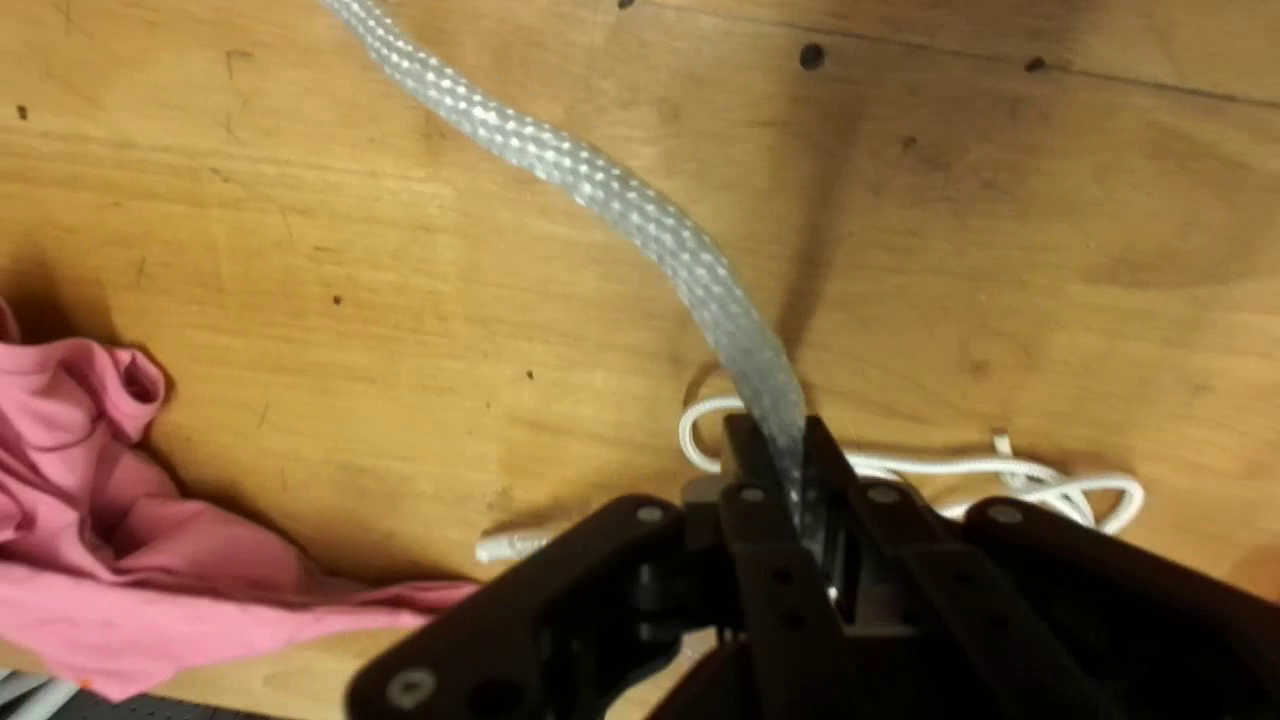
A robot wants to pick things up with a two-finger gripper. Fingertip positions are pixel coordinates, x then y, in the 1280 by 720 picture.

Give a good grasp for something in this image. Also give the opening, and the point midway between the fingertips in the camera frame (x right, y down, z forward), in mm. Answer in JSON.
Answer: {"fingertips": [[960, 431], [1011, 502]], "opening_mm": 50, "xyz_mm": [158, 48, 338]}

